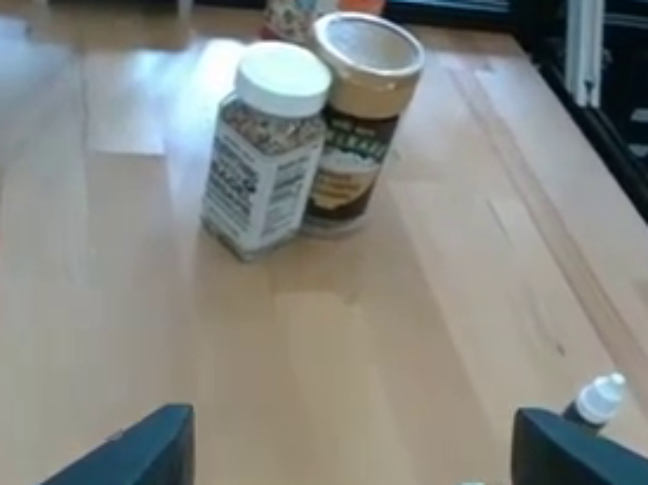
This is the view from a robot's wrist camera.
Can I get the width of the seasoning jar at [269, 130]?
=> 5.4 cm
